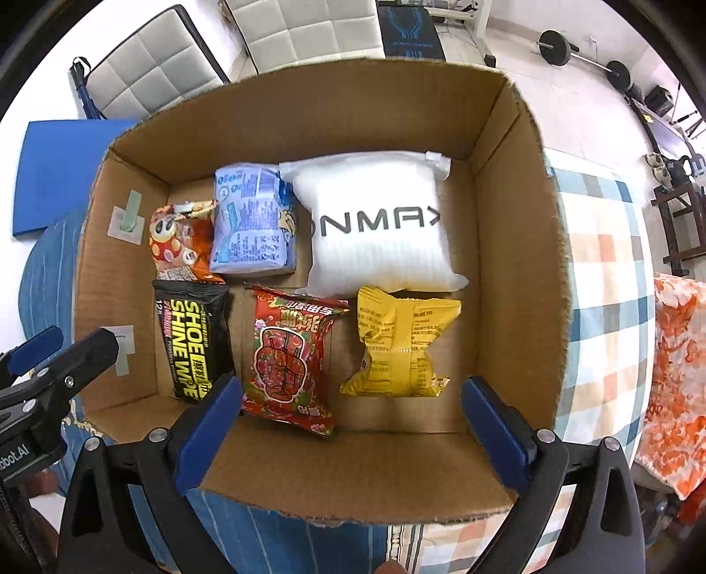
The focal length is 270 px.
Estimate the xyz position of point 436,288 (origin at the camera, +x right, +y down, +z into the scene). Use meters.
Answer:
(0.062, -0.008, 0.189)

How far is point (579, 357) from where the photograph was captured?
0.186 m

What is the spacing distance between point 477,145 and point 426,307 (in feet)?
0.486

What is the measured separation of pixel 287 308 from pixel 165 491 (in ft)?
0.561

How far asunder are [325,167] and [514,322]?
0.572 ft

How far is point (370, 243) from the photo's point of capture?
0.173 m

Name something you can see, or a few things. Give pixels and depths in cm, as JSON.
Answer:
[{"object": "red snack bag", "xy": [291, 358], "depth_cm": 20.6}, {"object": "black shoe-wipe pack", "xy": [192, 345], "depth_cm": 20.9}, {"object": "yellow bag", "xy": [402, 349], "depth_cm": 18.1}, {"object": "panda snack bag", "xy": [181, 243], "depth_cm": 19.3}, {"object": "cardboard box", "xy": [521, 265], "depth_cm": 15.1}, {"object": "white ONMAX pouch", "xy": [375, 230], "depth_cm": 17.2}]

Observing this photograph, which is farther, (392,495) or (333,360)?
(333,360)

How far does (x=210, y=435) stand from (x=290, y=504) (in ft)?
0.266

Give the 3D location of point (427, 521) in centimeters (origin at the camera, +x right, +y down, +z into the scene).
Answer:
(4.1, 11.7, 10.4)

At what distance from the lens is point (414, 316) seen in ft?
0.621

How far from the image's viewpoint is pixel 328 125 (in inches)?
7.20

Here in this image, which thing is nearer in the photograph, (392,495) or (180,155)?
(392,495)

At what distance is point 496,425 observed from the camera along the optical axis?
7.7cm

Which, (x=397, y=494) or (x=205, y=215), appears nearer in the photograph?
(x=397, y=494)

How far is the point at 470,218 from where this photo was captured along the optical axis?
8.37 inches

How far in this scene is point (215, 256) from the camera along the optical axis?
0.642 ft

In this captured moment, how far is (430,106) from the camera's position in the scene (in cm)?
15.6
